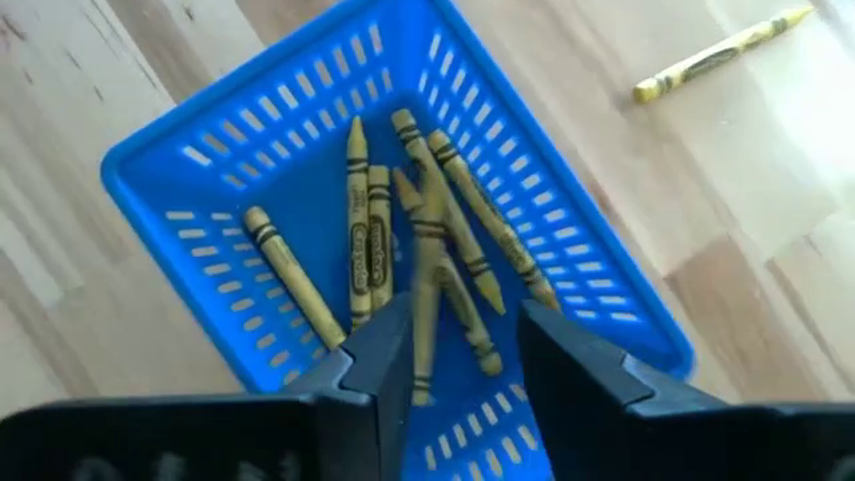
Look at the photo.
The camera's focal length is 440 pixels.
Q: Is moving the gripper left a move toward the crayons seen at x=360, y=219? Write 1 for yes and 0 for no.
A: 1
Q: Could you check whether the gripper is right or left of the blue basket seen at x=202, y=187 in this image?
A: Right.
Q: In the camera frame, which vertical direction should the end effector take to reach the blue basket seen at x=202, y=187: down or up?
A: Up.
